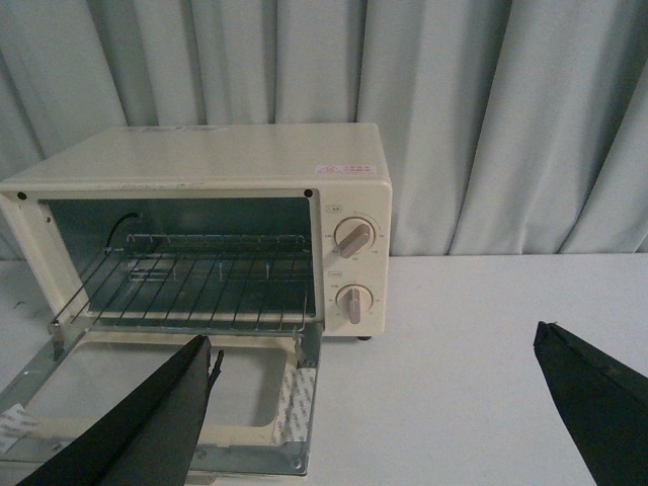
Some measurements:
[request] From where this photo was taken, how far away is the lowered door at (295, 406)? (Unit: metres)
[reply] 0.329 m
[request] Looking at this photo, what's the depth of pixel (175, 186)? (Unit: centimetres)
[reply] 34.3 cm
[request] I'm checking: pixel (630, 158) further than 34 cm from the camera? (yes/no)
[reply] Yes
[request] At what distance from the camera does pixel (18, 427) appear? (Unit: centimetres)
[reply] 34.3 cm
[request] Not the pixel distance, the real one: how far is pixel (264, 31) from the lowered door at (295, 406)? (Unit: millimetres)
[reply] 387 mm
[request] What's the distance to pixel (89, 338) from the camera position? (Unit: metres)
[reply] 0.427 m
